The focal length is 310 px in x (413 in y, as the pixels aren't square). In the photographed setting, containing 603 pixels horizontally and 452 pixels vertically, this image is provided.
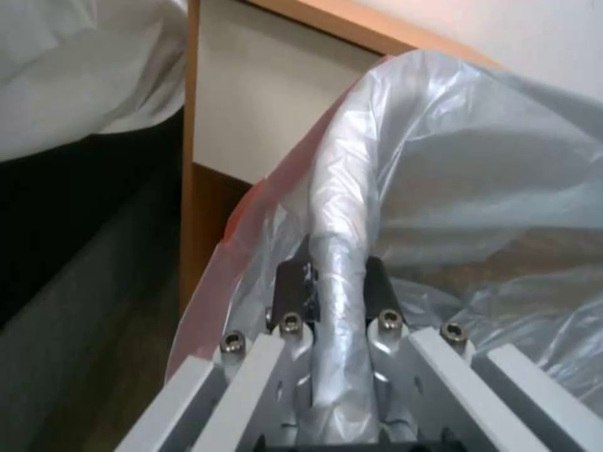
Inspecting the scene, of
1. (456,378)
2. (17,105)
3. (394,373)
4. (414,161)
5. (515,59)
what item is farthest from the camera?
(515,59)

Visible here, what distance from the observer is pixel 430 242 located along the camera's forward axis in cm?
18.4

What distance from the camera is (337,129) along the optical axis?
0.436 feet

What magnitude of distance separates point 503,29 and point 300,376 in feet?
2.189

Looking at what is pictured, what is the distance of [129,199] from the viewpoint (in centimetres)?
48.6

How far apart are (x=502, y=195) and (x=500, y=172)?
0.039 feet

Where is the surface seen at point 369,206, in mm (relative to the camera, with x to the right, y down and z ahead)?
(28, -7, 125)

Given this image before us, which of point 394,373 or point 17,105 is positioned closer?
point 394,373

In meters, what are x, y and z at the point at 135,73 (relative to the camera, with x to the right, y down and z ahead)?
(-0.193, -0.137, 0.350)

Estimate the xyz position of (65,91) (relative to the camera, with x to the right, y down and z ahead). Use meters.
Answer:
(-0.206, -0.091, 0.263)

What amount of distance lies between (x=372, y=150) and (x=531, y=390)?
0.282 feet

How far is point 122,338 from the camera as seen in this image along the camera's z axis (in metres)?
0.528

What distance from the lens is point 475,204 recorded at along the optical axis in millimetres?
176

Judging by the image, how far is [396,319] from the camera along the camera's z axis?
0.099m

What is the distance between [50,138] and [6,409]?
0.950ft

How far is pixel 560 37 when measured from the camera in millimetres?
547

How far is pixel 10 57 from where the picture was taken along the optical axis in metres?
0.174

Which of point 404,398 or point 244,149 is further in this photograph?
point 244,149

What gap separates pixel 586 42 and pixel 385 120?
25.88 inches

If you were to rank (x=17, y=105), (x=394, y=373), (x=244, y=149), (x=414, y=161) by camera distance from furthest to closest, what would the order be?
(x=244, y=149), (x=17, y=105), (x=414, y=161), (x=394, y=373)

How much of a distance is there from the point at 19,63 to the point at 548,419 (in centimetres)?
27.2

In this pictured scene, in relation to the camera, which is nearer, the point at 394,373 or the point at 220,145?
the point at 394,373

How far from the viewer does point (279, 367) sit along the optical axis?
0.277ft
